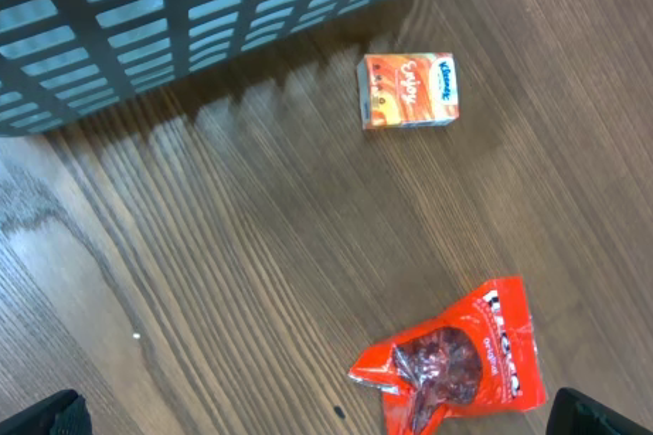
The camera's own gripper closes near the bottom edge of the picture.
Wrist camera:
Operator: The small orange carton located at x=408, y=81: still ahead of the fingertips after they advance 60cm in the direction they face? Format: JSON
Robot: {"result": false}
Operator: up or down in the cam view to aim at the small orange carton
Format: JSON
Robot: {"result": "up"}
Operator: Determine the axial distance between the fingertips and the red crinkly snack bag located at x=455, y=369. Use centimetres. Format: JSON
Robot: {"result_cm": 19.9}
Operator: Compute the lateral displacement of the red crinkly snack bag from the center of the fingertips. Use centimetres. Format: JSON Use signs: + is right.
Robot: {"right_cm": 10.3}
